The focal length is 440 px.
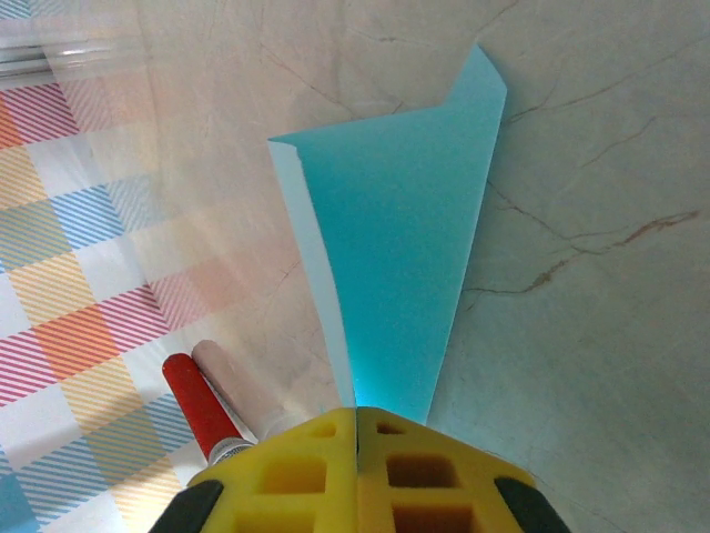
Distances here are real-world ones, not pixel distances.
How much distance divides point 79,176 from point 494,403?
748mm

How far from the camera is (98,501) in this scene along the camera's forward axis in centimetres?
62.8

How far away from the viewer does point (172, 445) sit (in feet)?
2.244

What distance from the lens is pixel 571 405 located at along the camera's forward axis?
0.093 m

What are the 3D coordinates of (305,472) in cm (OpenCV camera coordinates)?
(-0.7, 3.4, 7.2)

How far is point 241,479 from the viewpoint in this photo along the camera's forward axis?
0.211ft

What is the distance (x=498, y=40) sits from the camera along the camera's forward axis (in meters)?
0.076

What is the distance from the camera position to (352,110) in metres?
0.115

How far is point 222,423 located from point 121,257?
14.91 inches

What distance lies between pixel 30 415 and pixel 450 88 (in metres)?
0.740

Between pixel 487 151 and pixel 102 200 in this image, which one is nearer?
pixel 487 151

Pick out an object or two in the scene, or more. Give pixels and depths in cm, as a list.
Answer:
- narrow tapering wedge (399, 257): 9.9 cm

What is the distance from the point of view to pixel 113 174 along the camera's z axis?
0.517 metres

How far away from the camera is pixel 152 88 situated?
0.254m

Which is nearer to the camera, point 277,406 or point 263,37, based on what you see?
point 263,37

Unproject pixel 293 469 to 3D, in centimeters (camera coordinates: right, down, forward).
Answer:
(-0.9, 3.3, 7.2)

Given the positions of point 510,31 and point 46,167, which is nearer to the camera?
point 510,31
